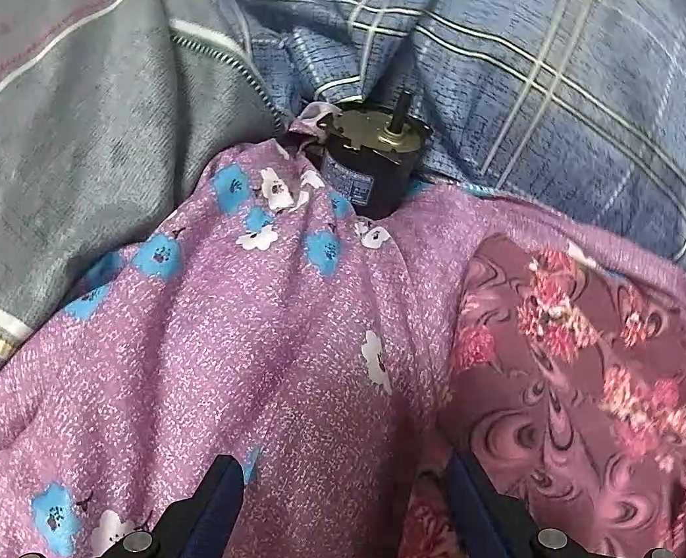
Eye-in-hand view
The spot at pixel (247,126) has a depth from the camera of 19.5 cm.
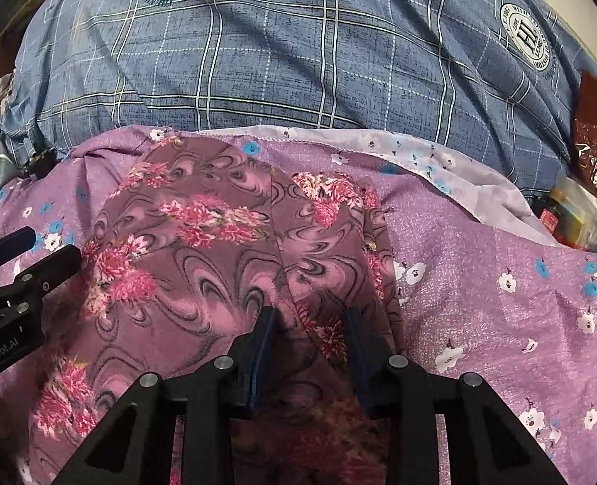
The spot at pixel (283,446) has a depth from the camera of 8.1 cm.
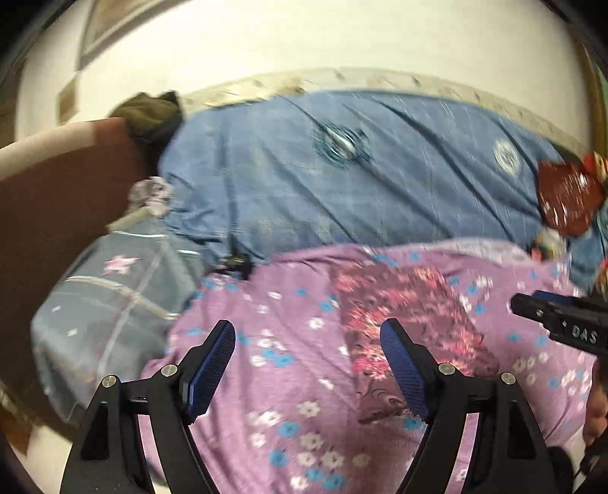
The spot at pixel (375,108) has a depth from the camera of 44.5 cm.
